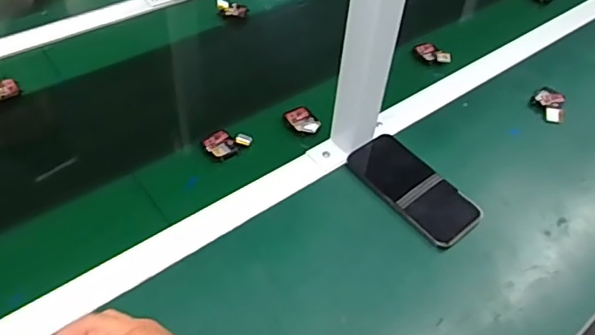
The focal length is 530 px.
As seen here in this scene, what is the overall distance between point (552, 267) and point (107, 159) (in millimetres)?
983

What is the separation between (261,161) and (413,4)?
104.7 cm

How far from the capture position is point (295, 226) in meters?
0.58

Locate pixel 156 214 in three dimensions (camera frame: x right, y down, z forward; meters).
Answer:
(-0.153, 0.050, 0.584)

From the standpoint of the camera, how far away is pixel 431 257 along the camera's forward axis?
0.56 m

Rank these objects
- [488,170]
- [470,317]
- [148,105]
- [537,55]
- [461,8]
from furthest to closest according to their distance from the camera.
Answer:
[461,8] > [148,105] > [537,55] > [488,170] > [470,317]

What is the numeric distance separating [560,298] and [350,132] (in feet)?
0.91

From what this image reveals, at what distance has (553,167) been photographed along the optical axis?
2.227ft

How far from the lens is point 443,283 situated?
0.55 m

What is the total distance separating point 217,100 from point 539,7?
612 millimetres

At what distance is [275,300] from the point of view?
52.2cm

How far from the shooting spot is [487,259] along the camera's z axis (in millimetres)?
563

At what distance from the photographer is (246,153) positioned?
0.65 metres

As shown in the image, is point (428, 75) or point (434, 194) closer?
point (434, 194)

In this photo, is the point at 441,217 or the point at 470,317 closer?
the point at 470,317

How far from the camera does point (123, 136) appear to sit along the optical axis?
122.8cm

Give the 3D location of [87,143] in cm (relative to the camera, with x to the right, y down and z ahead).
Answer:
(-48.0, -5.7, 120.9)

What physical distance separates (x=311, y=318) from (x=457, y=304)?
145mm

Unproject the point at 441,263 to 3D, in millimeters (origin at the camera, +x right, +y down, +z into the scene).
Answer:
(149, 98, 557)

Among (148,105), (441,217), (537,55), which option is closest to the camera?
(441,217)

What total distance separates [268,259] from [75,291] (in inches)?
11.05

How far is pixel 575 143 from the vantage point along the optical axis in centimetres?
67.5
